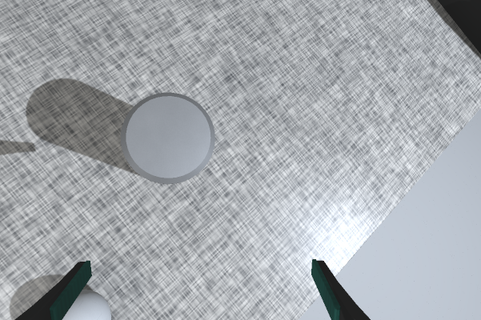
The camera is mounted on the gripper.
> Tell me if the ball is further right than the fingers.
No
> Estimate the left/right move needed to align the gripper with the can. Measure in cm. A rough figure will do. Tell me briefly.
From here, 3 cm to the left.
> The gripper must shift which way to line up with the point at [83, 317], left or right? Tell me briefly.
My answer: left.
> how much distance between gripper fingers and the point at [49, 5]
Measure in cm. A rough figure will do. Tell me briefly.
About 34 cm straight-line.
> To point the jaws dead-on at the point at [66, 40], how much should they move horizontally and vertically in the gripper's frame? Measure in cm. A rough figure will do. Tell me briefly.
17 cm to the left and 12 cm up.
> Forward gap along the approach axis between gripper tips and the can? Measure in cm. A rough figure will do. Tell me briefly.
About 9 cm.
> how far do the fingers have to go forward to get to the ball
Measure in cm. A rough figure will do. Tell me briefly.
About 10 cm along the axis.
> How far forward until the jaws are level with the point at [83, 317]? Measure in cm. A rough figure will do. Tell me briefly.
Approx. 9 cm.
